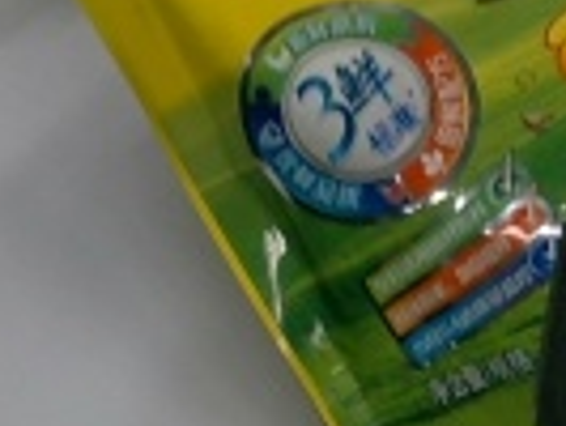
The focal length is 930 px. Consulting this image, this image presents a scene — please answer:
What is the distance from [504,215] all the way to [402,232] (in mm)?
19

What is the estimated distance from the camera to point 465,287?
0.590 ft

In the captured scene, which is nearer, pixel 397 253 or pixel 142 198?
pixel 397 253

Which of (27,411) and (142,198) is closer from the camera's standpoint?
(27,411)

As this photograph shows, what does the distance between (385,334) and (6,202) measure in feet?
0.35

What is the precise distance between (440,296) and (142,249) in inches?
3.05

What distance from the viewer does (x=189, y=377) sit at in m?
0.20

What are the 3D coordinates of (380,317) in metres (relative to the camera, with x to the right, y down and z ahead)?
(0.018, 0.020, 0.180)

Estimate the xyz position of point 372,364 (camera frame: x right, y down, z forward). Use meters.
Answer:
(0.016, 0.029, 0.180)

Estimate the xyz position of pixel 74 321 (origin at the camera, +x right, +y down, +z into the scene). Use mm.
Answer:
(-49, 25, 212)

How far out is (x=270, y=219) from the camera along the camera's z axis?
18.1cm

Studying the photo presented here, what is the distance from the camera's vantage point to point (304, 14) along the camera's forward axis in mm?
178

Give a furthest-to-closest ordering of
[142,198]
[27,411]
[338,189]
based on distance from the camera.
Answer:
[142,198]
[27,411]
[338,189]

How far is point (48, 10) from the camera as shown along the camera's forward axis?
274 mm

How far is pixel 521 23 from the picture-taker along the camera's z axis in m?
0.18

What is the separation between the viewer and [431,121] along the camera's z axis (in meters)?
0.18

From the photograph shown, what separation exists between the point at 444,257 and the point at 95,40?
0.13m

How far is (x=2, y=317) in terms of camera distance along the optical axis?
0.21 meters

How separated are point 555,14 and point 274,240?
6.7 cm

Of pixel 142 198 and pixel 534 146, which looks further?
pixel 142 198

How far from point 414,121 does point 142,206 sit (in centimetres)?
8.1

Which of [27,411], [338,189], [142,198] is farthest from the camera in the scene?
[142,198]

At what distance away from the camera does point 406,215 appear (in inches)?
7.05
